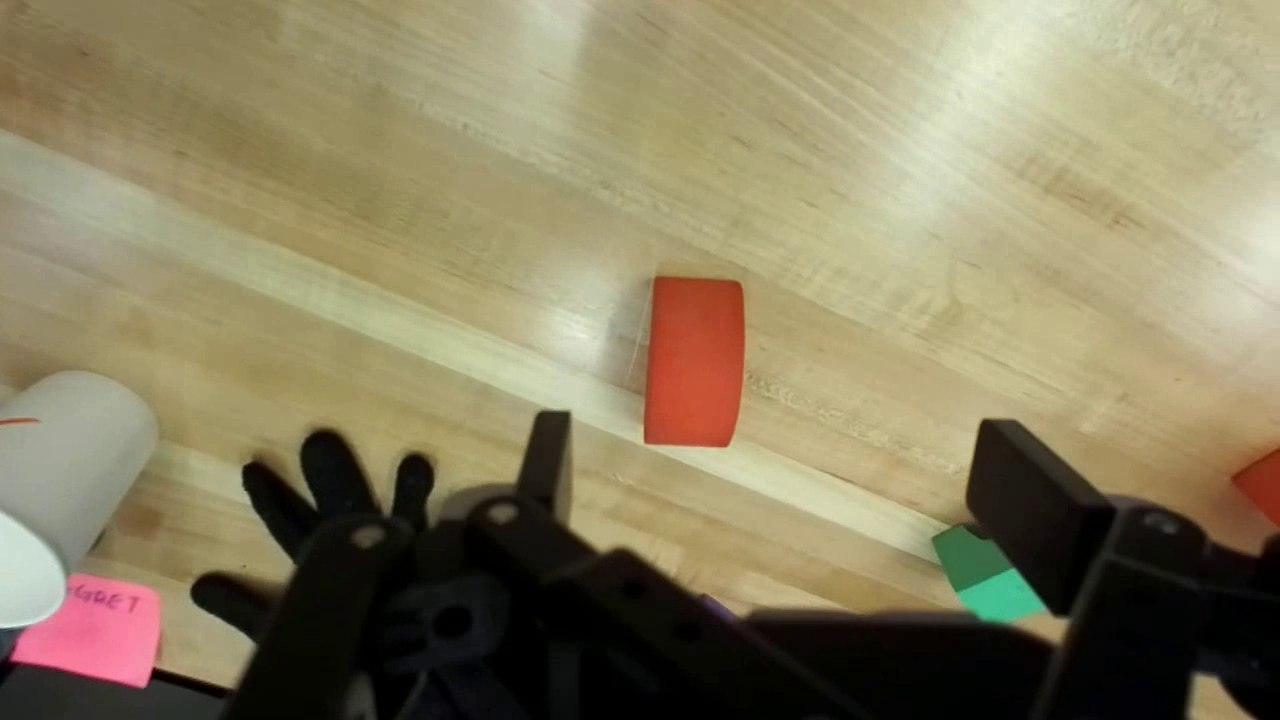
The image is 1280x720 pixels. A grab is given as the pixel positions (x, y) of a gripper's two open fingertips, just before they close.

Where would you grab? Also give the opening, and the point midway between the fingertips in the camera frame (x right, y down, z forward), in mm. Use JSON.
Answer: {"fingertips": [[622, 352], [762, 359]], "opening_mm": 58, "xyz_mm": [21, -2, 304]}

